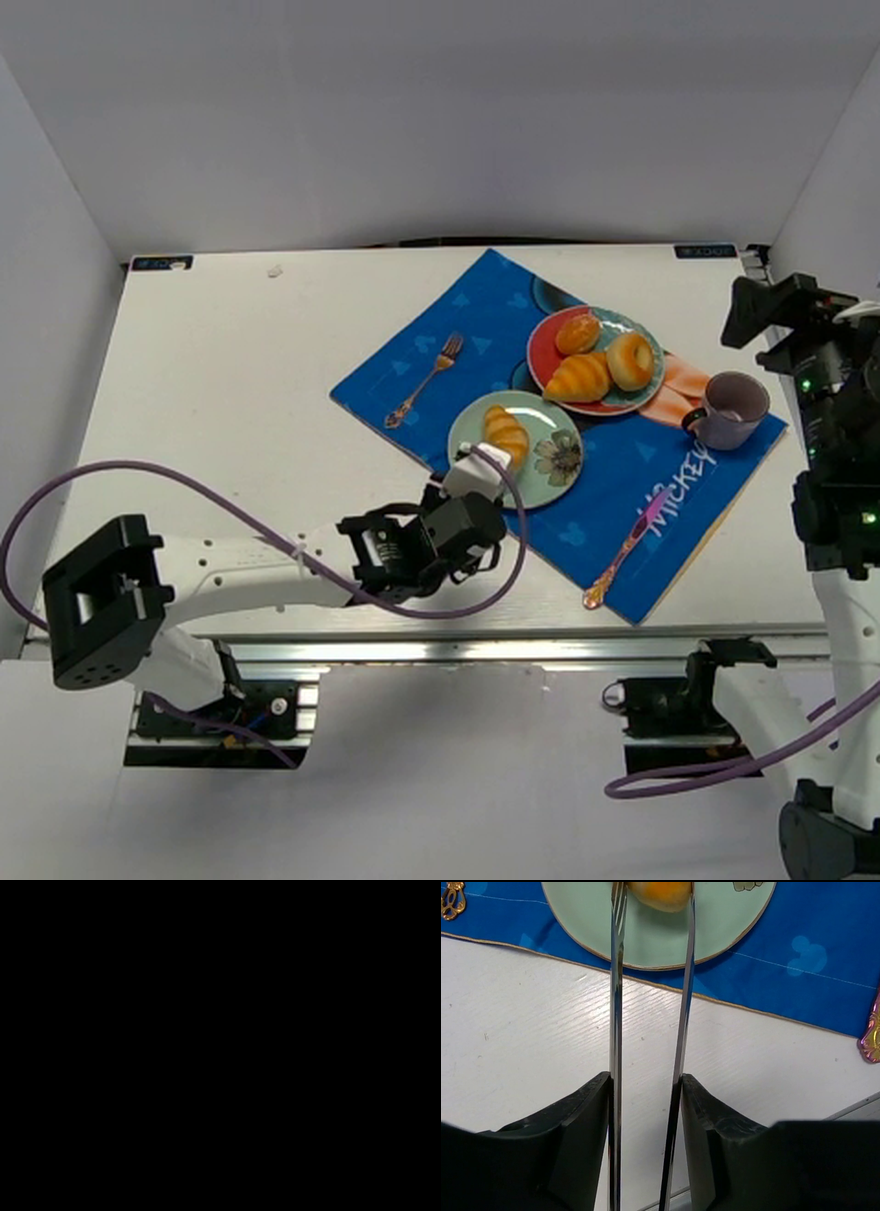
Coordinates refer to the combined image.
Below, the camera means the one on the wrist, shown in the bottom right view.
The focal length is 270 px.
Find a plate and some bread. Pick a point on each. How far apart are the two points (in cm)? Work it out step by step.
Plate: at (647, 950), depth ≈ 22.6 cm
Bread: at (660, 892), depth ≈ 19.2 cm
Offset across the image ≈ 3.2 cm
Depth offset = 22.6 − 19.2 = 3.4 cm
Distance = √(offset across the image² + depth offset²) = √(3.2² + 3.4²) = 4.7 cm
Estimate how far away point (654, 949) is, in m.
0.226
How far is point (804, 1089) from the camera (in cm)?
23.0
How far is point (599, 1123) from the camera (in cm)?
12.2
